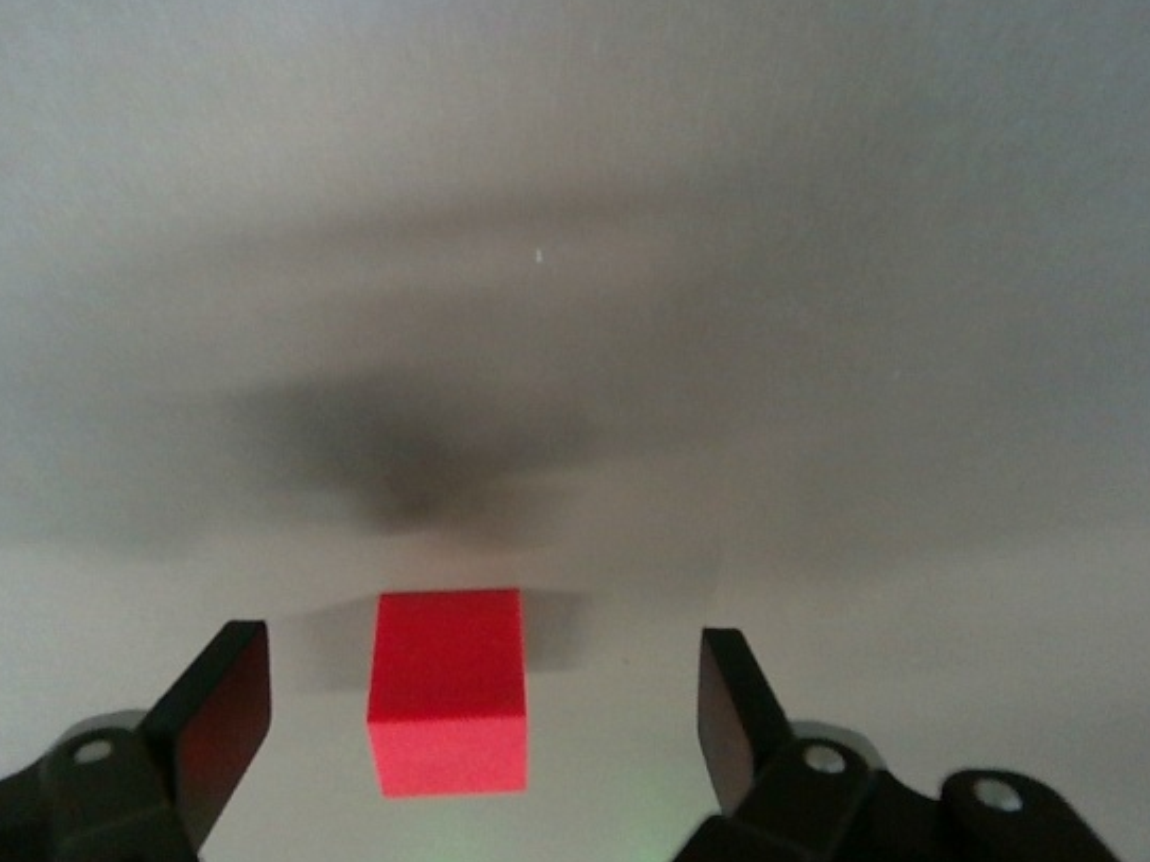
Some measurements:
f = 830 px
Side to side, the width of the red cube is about 3.5 centimetres.
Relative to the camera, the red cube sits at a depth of 18.2 centimetres.
